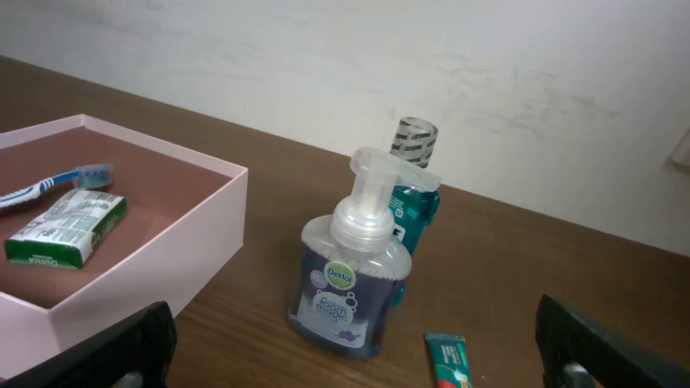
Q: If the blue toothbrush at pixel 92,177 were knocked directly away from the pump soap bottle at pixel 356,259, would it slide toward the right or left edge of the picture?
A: left
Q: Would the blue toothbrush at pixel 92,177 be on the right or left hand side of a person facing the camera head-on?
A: right
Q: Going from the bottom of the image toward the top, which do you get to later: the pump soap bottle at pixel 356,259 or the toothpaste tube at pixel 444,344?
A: the pump soap bottle
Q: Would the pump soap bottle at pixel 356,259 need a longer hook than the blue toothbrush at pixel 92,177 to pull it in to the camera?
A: no
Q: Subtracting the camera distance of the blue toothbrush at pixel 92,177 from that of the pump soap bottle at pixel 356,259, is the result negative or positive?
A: negative
